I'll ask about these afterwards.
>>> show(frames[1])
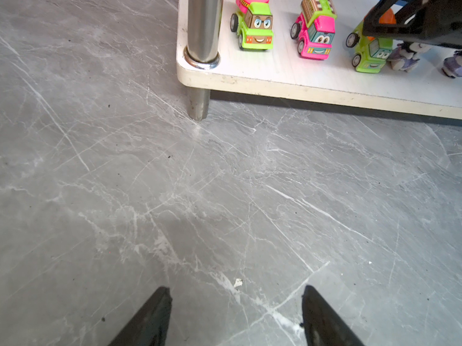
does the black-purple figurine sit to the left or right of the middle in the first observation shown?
Right.
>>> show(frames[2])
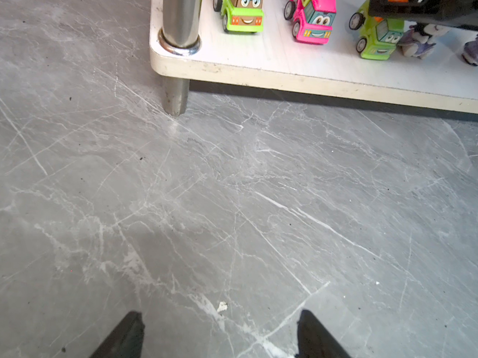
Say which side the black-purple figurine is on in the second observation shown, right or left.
Right.
